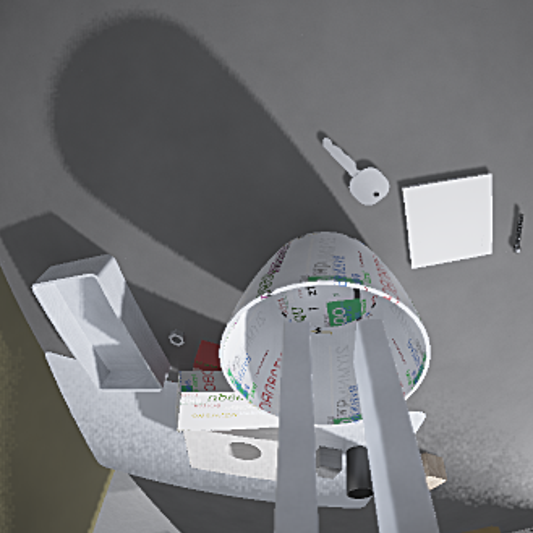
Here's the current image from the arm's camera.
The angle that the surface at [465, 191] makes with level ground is 0 degrees.
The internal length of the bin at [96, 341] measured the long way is 13.0 centimeters.
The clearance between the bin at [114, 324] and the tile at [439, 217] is 22.9 centimeters.
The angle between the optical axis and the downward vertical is 33 degrees.
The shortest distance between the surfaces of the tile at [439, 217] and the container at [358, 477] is 25.1 centimeters.
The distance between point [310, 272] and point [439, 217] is 11.6 centimeters.
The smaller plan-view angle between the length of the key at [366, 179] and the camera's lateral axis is 43 degrees.
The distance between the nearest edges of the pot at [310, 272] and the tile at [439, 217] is 2.1 centimeters.
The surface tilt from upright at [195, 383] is 0 degrees.
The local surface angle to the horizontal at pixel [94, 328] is 0 degrees.
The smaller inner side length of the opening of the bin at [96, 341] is 7.7 centimeters.
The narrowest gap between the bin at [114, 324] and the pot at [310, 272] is 10.9 centimeters.
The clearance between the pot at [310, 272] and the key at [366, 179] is 2.5 centimeters.
